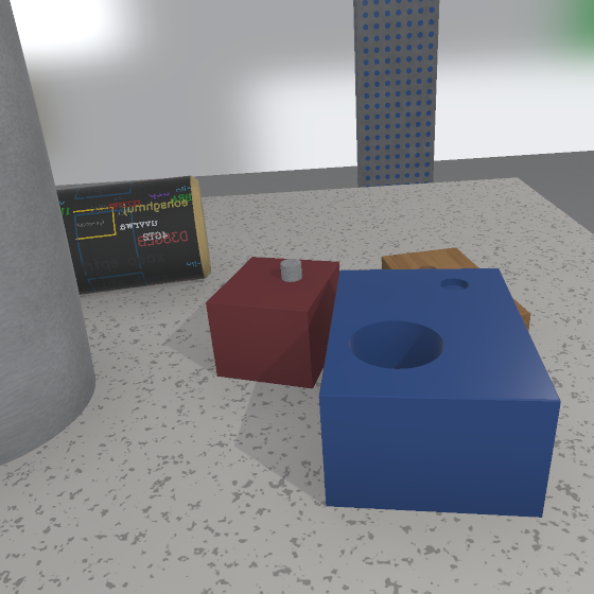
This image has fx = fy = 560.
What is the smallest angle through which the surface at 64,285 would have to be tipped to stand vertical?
approx. 2 degrees
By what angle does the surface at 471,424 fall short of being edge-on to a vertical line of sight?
approx. 0 degrees
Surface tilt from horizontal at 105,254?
approx. 88 degrees
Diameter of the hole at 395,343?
approx. 4 centimetres
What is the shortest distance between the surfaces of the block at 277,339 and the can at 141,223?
approx. 6 centimetres
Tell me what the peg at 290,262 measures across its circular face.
approx. 1 centimetre
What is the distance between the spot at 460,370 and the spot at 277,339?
approx. 10 centimetres
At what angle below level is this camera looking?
approx. 26 degrees
